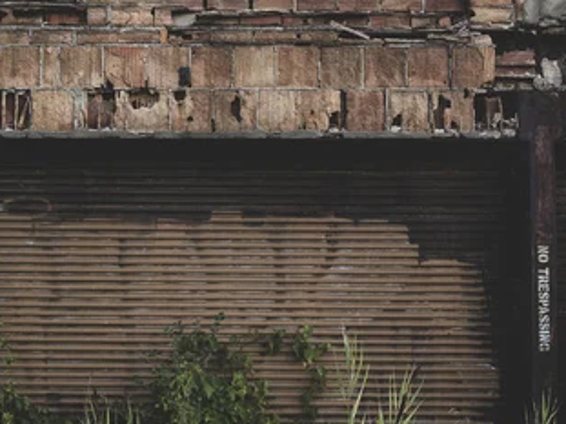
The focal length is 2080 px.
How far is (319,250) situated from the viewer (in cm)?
1214

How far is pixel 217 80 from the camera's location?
11934mm

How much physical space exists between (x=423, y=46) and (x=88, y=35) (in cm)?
194

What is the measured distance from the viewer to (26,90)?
1188 cm

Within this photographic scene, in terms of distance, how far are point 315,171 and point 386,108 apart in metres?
0.59

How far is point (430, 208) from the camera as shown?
12157 mm

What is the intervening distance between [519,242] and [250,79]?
1.81 m

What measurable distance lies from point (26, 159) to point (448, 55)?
2526 millimetres

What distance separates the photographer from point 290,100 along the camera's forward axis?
11.9 meters

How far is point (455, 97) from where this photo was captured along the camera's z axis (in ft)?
39.3

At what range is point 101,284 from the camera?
12.1 meters

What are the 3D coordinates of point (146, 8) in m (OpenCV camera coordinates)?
(-0.79, -1.18, 12.02)

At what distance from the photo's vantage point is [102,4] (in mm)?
12007

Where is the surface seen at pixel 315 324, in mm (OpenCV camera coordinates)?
(191, 658, 12102)

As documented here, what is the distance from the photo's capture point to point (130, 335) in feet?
39.7

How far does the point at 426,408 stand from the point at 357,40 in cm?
218

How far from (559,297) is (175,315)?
2244 millimetres

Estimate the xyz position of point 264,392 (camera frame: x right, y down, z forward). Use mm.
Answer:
(-103, 1020, 11742)
